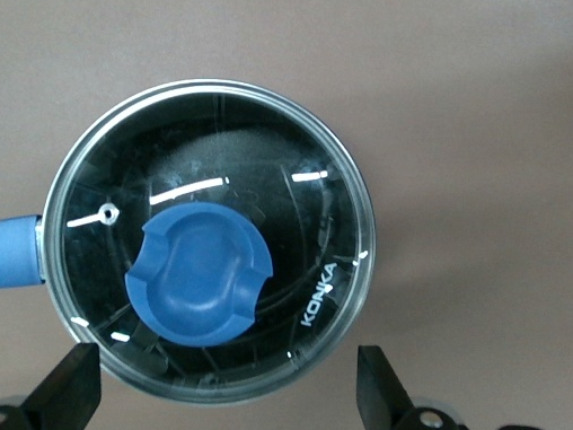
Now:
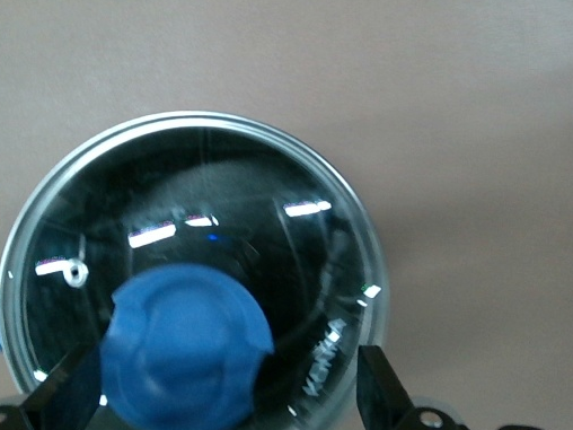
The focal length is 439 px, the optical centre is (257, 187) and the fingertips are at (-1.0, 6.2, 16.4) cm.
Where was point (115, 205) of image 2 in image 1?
[143, 158]
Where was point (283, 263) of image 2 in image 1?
[287, 224]
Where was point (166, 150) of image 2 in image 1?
[186, 114]
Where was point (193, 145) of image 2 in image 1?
[209, 111]
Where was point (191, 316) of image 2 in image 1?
[205, 245]
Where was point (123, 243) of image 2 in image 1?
[149, 191]
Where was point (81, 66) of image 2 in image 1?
[110, 41]
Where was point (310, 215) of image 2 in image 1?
[313, 181]
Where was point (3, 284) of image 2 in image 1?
[46, 225]
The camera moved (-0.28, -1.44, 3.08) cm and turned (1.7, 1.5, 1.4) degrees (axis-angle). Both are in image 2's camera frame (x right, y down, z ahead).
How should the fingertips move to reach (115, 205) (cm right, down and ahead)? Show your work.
In image 1: (143, 158)
Lens distortion: small
Without the rotation = (143, 158) rotated by (-1.7, -1.5, -1.4) degrees = (130, 174)
Shift in y = 174 - 205 = -31 px
Pixels from centre = 174 - 187 = -13 px
Depth = (focal length · move down - pixels from centre · move ahead) / shift = (439 · (-1.44) - (-13) · 3.08) / (-31) = (-632.16 - (-40.04)) / (-31) = -592.12 / (-31) = 19.1 cm
Right of the camera = (x - centre x) · depth / focal length = (115 - 257) · 19.1 / 439 = -6.2 cm
Down from the camera = (y - centre y) · depth / focal length = (205 - 187) · 19.1 / 439 = 0.8 cm
Offset = (right, down, depth) - fingertips = (-6.2, 0.8, 19.1) - (-1.0, 6.2, 16.4) = (-5.2, -5.4, 2.7) cm
Would the fingertips close on that exact spot? no
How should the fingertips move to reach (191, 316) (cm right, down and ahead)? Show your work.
In image 1: (205, 245)
Lens distortion: small
Without the rotation = (205, 245) rotated by (-1.7, -1.5, -1.4) degrees = (195, 260)
Shift in y = 260 - 316 = -56 px
Pixels from centre = 260 - 187 = 73 px
Depth = (focal length · move down - pixels from centre · move ahead) / shift = (439 · (-1.44) - 73 · 3.08) / (-56) = (-632.16 - 224.84) / (-56) = -857 / (-56) = 15.3 cm
Right of the camera = (x - centre x) · depth / focal length = (191 - 257) · 15.3 / 439 = -2.3 cm
Down from the camera = (y - centre y) · depth / focal length = (316 - 187) · 15.3 / 439 = 4.5 cm
Offset = (right, down, depth) - fingertips = (-2.3, 4.5, 15.3) - (-1.0, 6.2, 16.4) = (-1.3, -1.7, -1.1) cm
Would the fingertips close on that exact spot? no
